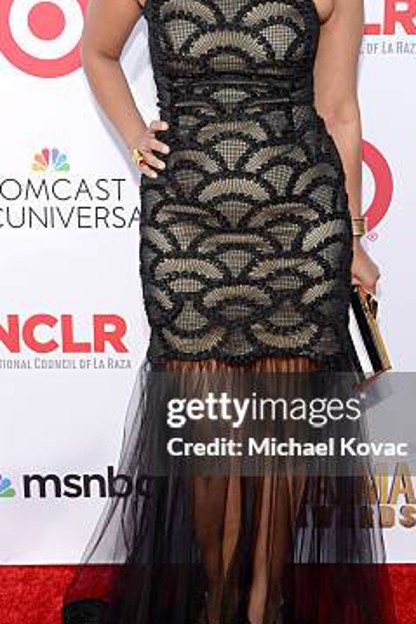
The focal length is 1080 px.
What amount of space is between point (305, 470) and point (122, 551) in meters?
0.57

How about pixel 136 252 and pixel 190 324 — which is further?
pixel 136 252

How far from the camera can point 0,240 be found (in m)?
3.19

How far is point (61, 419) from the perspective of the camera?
3.40 meters

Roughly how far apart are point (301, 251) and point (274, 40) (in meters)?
0.47

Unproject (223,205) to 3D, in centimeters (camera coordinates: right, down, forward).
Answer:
(3, -23, 236)

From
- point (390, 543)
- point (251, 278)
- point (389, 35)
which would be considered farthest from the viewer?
point (390, 543)

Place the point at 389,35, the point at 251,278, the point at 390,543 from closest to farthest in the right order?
1. the point at 251,278
2. the point at 389,35
3. the point at 390,543

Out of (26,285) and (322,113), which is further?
(26,285)

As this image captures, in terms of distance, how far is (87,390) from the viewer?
3.37 metres

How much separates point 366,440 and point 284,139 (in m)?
0.86

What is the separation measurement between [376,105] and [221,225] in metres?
0.90

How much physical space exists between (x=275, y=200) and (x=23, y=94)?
1024 millimetres

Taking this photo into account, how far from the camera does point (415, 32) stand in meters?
2.98

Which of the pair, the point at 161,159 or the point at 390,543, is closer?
the point at 161,159

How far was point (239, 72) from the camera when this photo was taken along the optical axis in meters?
2.33

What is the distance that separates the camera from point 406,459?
3453 millimetres

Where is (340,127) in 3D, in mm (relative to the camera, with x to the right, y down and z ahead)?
(319, -444, 2584)

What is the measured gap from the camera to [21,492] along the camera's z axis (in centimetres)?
348

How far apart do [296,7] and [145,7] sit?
34cm

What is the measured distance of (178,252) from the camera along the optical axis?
241 cm

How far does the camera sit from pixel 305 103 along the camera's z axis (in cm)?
242

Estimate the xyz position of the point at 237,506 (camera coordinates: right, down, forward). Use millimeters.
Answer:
(72, 472, 2659)
